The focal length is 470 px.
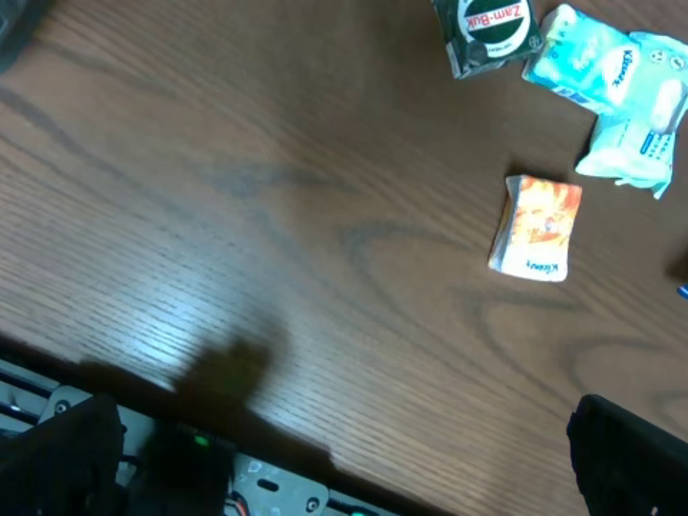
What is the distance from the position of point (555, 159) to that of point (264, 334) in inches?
10.44

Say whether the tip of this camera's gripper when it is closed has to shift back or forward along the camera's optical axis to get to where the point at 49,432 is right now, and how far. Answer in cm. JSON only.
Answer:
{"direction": "back", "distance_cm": 2.1}

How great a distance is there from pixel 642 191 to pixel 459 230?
163 millimetres

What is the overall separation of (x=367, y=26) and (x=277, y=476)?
0.33m

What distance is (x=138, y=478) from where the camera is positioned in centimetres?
30.4

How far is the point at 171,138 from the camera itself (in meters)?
0.32

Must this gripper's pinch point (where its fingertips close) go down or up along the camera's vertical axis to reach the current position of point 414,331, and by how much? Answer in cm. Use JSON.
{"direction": "down", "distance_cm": 2.3}

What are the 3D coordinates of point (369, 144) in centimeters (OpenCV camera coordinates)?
(1.8, -8.5, 34.6)

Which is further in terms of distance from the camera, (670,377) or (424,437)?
(670,377)

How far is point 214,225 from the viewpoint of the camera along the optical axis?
1.091 feet

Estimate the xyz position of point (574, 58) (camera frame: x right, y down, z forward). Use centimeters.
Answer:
(16.6, -14.5, 33.5)

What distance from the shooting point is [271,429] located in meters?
0.35

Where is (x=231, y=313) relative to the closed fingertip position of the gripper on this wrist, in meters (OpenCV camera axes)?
(-0.081, 0.006, 0.244)

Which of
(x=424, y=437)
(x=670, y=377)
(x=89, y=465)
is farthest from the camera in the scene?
(x=670, y=377)

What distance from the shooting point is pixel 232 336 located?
340 millimetres

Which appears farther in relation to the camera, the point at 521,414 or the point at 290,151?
the point at 521,414

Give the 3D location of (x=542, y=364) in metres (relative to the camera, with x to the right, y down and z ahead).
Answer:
(0.162, 0.087, 0.380)

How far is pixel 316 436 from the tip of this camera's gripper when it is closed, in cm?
28.0

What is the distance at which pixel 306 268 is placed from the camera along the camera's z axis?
1.132ft

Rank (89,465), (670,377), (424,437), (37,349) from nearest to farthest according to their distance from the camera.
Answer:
(89,465)
(37,349)
(424,437)
(670,377)

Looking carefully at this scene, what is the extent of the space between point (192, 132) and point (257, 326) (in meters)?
0.15

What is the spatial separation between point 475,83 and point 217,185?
0.21 meters

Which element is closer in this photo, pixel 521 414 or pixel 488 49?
pixel 488 49

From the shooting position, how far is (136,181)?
323 millimetres

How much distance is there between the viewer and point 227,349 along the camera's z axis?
340mm

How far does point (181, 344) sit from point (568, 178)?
0.33m

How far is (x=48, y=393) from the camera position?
306 millimetres
